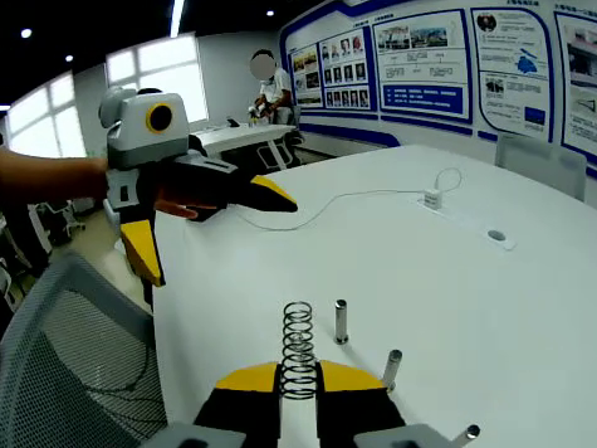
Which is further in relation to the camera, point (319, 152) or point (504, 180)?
point (319, 152)

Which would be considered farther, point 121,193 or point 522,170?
point 522,170

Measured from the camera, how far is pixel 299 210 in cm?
60.5

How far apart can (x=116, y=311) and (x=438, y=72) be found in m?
2.679

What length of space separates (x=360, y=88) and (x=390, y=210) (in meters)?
2.943

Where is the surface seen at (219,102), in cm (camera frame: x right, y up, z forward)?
(-137.5, 213.0, 415.1)

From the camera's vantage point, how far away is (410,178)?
28.97 inches

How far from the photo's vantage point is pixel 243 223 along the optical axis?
1.909 ft

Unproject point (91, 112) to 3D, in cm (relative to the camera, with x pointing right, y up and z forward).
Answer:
(-345.0, 192.3, 313.5)

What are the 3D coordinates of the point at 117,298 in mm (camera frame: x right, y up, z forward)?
(-255, -101, 299)

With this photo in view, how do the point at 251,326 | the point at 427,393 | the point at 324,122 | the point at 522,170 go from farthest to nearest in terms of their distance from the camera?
the point at 324,122 → the point at 522,170 → the point at 251,326 → the point at 427,393

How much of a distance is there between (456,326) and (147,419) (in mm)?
387

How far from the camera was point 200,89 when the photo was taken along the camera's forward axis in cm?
394.5

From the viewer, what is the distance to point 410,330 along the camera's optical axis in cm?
27.2

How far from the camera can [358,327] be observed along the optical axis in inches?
11.40

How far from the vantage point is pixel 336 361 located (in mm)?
251

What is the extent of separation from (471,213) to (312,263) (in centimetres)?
39.1

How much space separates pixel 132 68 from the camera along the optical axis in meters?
3.259

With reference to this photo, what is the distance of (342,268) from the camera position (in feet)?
1.298

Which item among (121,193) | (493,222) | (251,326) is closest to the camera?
(121,193)

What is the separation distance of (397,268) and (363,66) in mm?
3101

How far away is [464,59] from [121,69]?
4.791m

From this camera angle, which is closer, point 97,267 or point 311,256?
point 311,256
